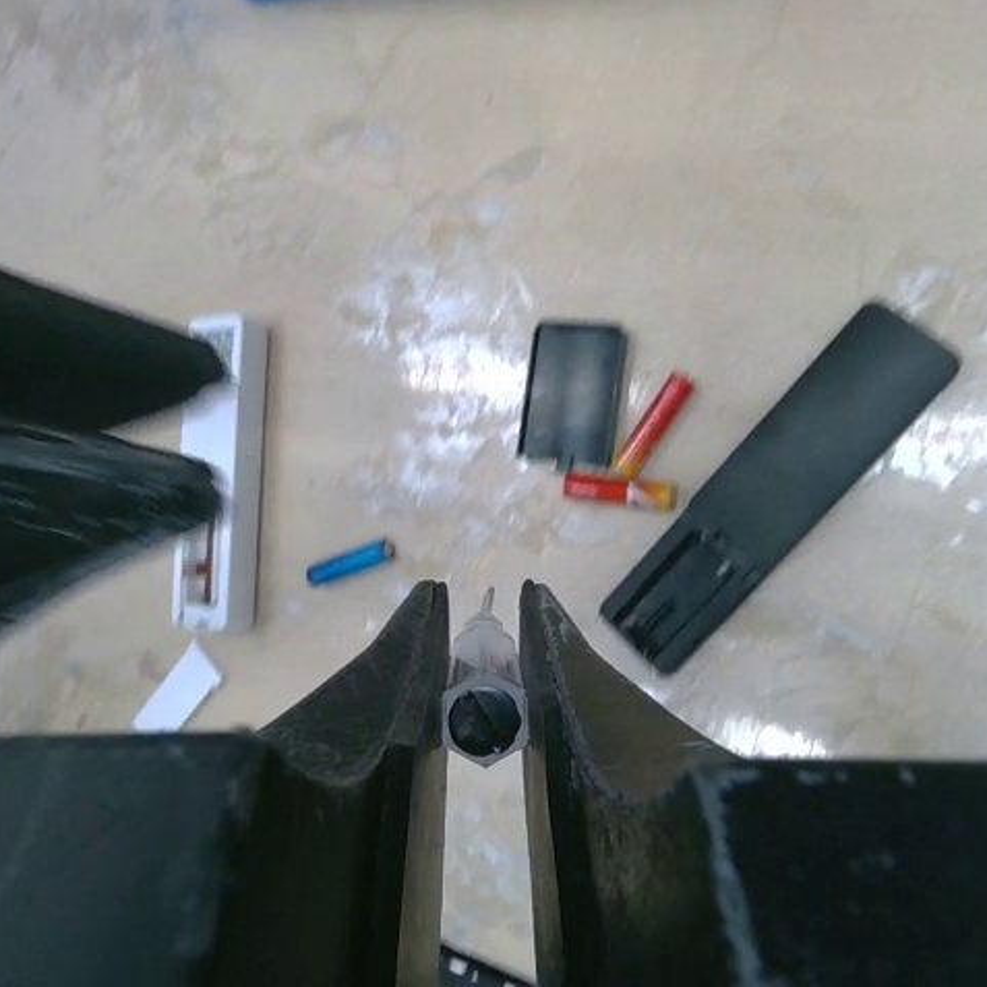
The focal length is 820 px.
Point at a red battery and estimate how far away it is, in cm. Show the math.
Location: (677, 387)
Edges: (620, 475), (685, 376)
Apparent span = √((685 − 620)² + (475 − 376)²) = 118 px
Real span ≈ 4.4 cm
Depth = focal length × real span ÷ apparent span = 820 × 4.4 ÷ 118 = 30.6 cm
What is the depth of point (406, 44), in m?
0.372
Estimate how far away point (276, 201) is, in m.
0.400
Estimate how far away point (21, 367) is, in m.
0.158
